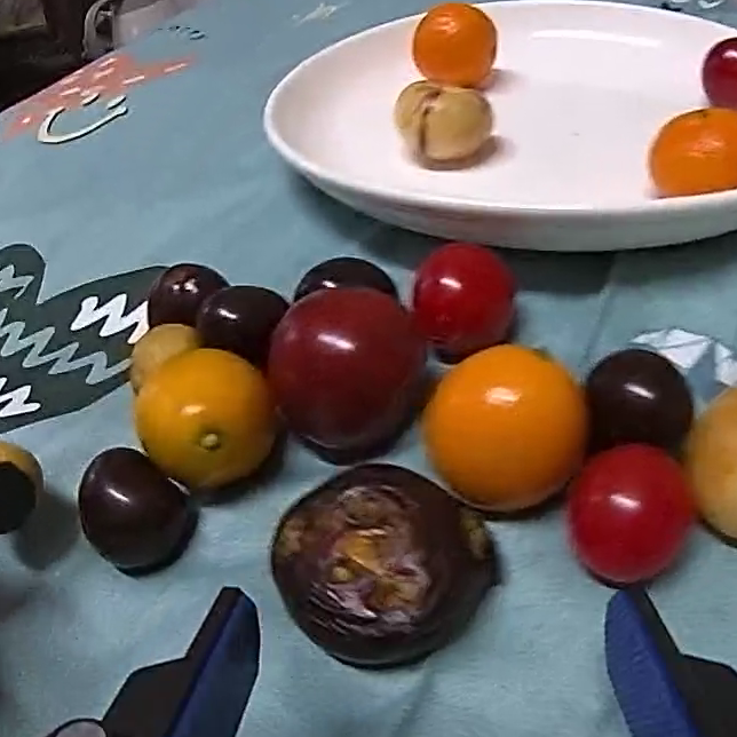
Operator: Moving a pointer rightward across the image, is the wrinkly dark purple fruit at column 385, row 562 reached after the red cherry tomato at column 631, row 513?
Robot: No.
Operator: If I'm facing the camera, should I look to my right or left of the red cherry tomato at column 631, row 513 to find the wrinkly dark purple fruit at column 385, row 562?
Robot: Right.
